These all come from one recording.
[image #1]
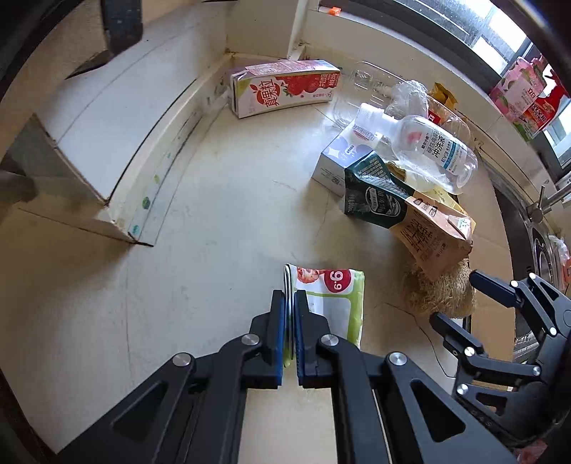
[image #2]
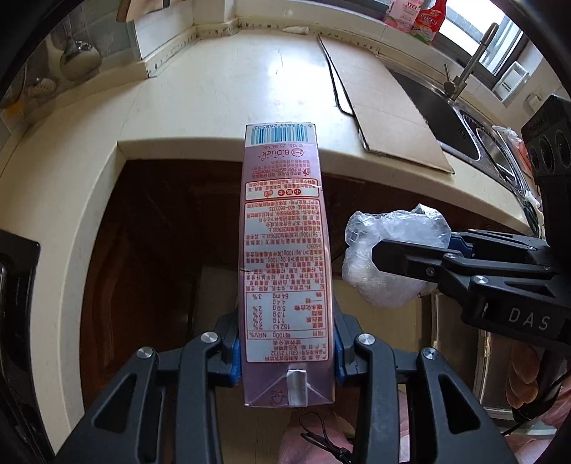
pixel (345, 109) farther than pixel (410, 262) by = 164 mm
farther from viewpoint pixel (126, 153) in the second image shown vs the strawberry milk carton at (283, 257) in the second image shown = pixel (126, 153) in the second image shown
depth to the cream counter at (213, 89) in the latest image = 251 mm
